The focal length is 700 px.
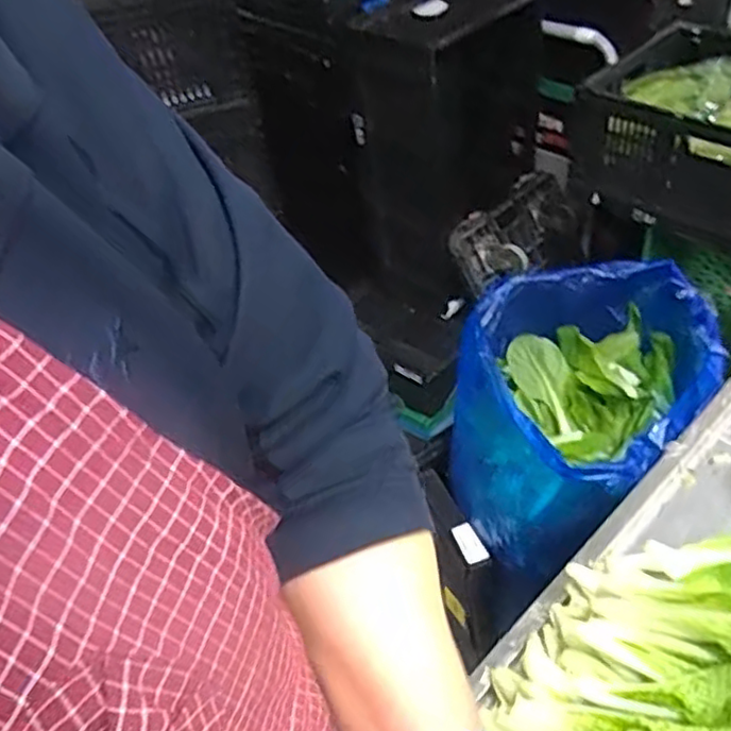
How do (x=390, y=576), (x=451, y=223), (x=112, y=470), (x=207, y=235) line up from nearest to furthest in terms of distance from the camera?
(x=112, y=470), (x=207, y=235), (x=390, y=576), (x=451, y=223)

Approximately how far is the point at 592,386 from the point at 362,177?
94.0 centimetres

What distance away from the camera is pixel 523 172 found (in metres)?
1.85

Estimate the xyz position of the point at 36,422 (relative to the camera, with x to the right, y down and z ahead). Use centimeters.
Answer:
(-7.7, 1.6, 17.7)

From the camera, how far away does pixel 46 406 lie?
0.586 ft

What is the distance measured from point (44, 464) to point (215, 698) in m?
0.09

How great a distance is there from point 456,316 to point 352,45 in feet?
2.02

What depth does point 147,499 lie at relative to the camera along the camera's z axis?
0.20 meters

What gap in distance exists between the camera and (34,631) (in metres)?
0.16

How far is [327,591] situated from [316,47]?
1587 millimetres

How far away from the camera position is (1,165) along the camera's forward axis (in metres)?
0.18

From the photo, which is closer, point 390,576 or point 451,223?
point 390,576

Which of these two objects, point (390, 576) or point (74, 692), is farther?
point (390, 576)

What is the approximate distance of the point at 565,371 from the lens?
0.94 m

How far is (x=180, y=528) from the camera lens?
8.00 inches

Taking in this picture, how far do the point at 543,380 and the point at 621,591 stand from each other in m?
0.44

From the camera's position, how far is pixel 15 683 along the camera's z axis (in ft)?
0.52

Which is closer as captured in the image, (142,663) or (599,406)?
(142,663)

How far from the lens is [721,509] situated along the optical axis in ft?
2.22

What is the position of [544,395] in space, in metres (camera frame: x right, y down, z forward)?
(0.244, 0.046, 0.930)

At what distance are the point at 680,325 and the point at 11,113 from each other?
93.6 centimetres

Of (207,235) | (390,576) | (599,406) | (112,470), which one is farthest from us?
(599,406)

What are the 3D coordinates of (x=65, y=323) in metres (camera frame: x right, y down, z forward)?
(-0.074, -0.008, 0.191)
